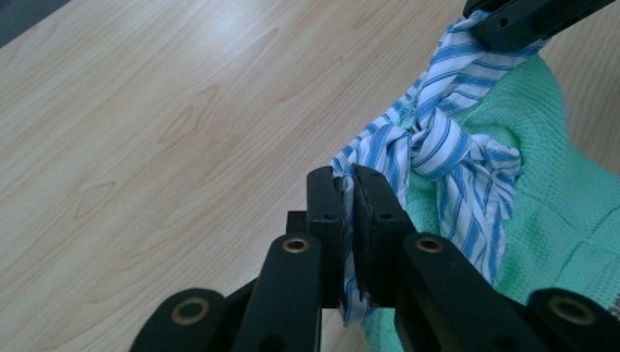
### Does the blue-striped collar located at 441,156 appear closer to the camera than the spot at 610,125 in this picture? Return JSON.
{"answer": true}

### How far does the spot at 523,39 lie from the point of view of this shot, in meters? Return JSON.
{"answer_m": 0.120}

